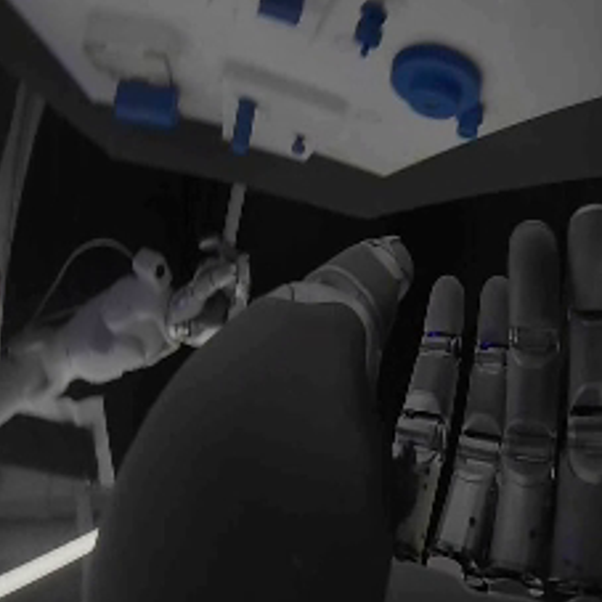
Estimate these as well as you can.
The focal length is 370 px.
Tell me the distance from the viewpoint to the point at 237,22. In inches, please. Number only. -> 8.4
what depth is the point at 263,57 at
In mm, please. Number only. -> 267
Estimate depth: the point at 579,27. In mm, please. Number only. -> 132
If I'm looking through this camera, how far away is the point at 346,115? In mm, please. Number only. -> 336
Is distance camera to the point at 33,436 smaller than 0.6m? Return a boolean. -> False
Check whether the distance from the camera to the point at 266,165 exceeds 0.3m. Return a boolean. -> True
